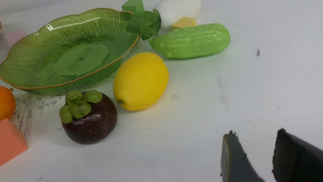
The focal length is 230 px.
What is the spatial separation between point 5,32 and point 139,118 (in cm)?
51.5

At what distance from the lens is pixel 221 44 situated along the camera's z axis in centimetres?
34.1

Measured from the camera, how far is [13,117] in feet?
1.130

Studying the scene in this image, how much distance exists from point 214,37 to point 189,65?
0.056m

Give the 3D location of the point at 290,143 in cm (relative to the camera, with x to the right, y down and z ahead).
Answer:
(5.2, 2.0, 9.7)

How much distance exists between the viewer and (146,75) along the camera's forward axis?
27.5cm

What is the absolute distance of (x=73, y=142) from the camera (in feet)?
0.954

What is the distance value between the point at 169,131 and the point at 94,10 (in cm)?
33.0

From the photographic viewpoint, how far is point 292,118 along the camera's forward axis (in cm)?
25.8

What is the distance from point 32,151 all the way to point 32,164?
0.021 metres

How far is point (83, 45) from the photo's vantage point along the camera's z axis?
1.518 feet

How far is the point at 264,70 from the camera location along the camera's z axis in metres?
0.320

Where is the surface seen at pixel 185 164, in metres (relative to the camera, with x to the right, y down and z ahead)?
(0.020, 0.073, 0.242)

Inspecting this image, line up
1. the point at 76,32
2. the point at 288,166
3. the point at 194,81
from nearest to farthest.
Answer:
1. the point at 288,166
2. the point at 194,81
3. the point at 76,32

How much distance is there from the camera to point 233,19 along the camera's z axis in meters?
0.432

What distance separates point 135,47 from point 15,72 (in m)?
0.206

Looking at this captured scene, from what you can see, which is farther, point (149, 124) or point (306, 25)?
point (306, 25)

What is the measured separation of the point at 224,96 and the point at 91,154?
18.1 cm

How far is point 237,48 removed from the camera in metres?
0.367

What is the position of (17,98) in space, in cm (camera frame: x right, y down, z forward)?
(-24.4, 0.5, 37.8)

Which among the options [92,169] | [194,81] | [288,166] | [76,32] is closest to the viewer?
[288,166]

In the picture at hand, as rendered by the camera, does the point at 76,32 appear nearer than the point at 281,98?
No

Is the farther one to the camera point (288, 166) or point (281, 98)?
point (281, 98)
